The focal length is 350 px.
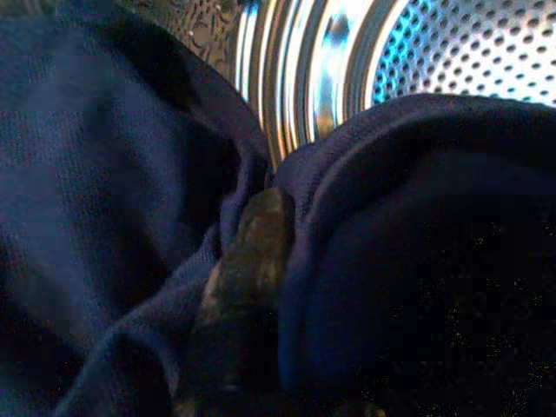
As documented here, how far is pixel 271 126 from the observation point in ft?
1.38

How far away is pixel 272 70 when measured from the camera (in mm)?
394

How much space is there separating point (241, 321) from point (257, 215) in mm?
23

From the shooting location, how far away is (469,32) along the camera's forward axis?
33.7 centimetres

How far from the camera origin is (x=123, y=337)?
2.38 inches

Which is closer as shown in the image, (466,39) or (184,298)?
(184,298)

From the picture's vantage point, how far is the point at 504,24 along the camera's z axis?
324 mm

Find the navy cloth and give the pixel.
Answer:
[105, 174]

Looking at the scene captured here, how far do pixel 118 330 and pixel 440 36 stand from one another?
392 mm

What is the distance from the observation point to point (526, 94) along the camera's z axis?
12.47 inches

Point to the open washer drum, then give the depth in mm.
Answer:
(452, 52), 347 mm

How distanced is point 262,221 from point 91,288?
37mm

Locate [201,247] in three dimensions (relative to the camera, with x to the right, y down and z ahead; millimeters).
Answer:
(-18, 10, 80)

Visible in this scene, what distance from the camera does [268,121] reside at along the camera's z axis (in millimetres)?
418

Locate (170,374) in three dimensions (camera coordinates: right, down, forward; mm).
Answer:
(-18, 29, 59)

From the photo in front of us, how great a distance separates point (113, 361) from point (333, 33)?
38.8 centimetres

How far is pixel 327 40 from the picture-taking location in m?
0.38

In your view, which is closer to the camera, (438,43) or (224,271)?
(224,271)
